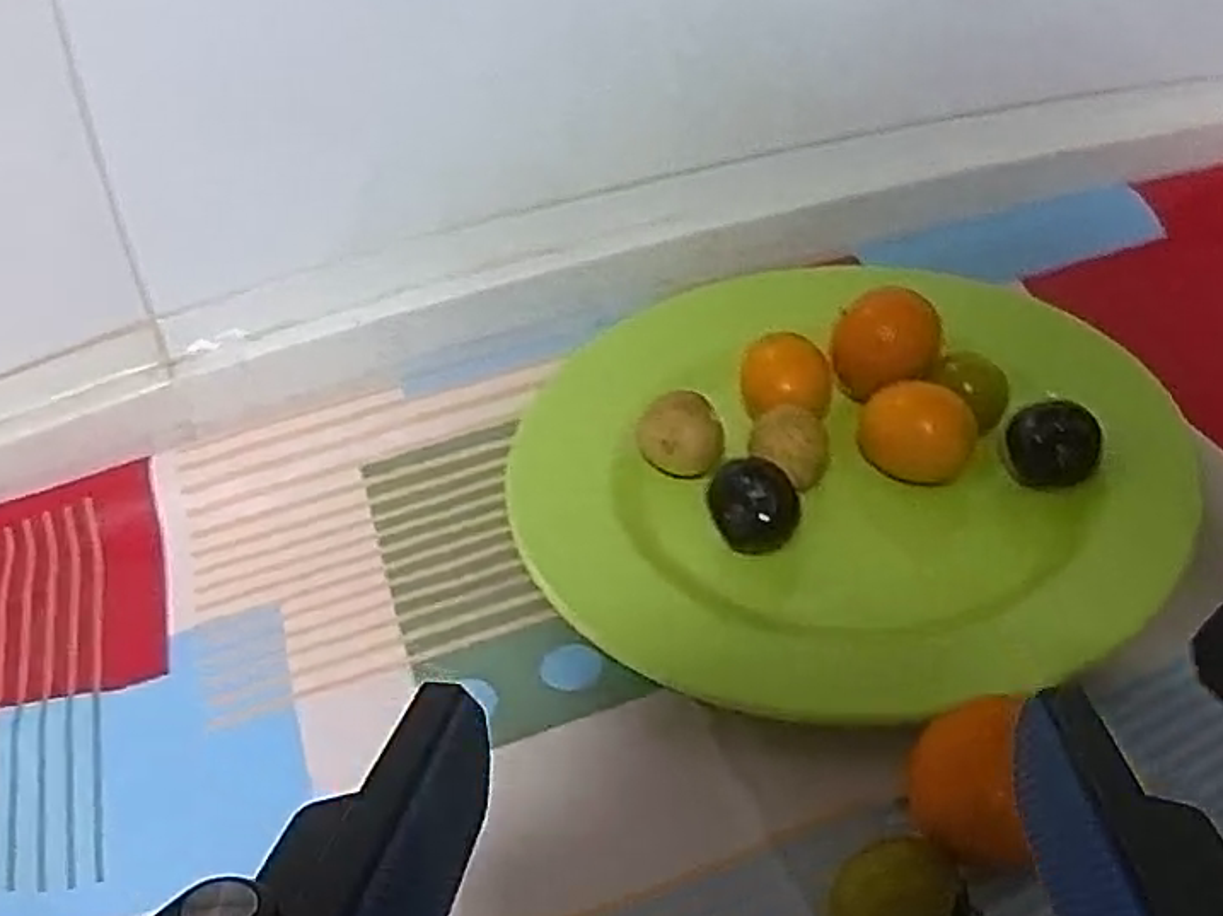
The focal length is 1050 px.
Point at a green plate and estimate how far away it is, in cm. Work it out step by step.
Pixel: (910, 599)
Edge pixels: (507, 495), (1199, 495)
Span in pixels = 1199 - 507 = 692 px
Actual span: about 21.5 cm
Depth = focal length * actual span / span in pixels = 1050 * 21.5 / 692 = 32.6 cm
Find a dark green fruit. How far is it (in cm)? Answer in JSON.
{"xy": [747, 498], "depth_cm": 30.4}
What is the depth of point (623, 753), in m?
0.264
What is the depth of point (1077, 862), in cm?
9.3
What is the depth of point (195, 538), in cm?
33.0
